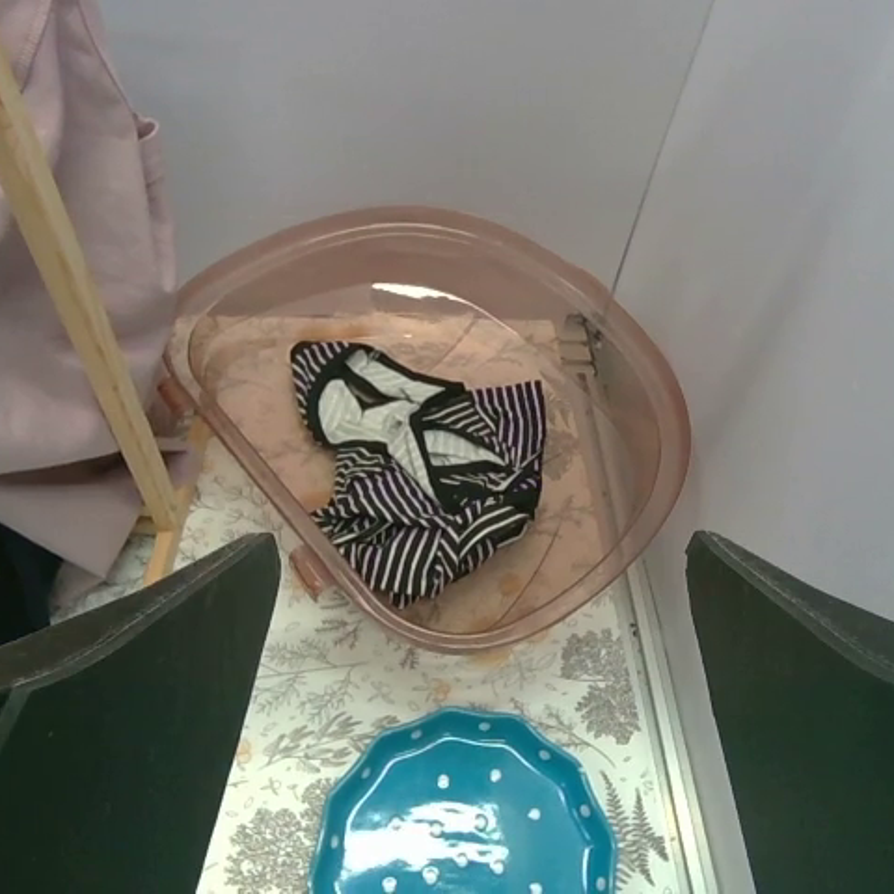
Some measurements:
Determine whether the blue dotted plate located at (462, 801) is within 200 millimeters of the end-effector fingertips. Return a boolean.
false

